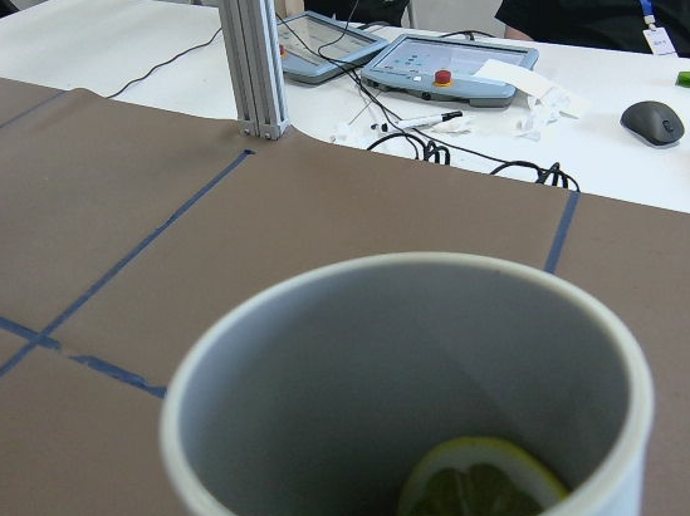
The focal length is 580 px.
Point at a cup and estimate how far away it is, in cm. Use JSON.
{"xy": [306, 406], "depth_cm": 14.9}
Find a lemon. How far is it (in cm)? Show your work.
Pixel: (468, 478)
Endpoints: (409, 478), (556, 478)
Size in the image = 556 - 409 = 147 px
Real size ~ 3.4 cm
Distance from the camera = focal length * real size / size in the image = 580 * 3.4 / 147 = 13.4 cm
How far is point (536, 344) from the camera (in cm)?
13.8
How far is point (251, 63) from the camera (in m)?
0.707
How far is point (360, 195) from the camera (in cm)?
67.0
